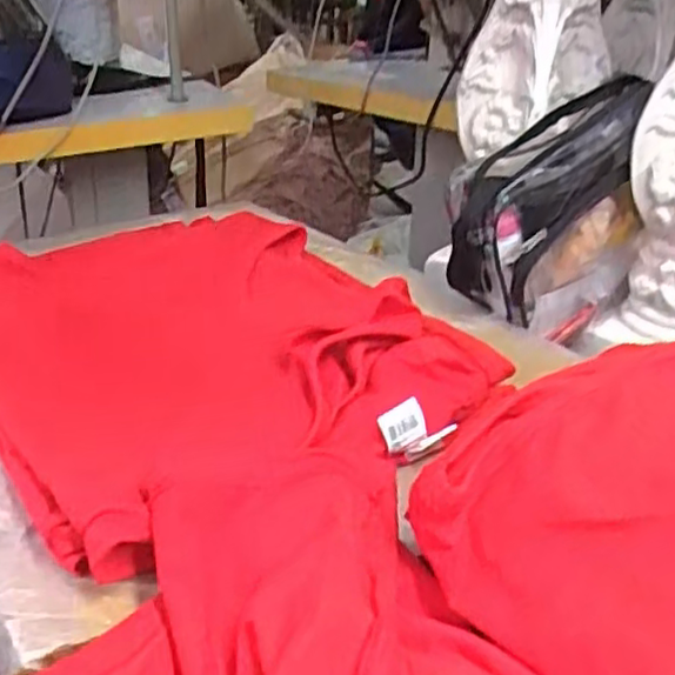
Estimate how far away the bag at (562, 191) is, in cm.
71.8
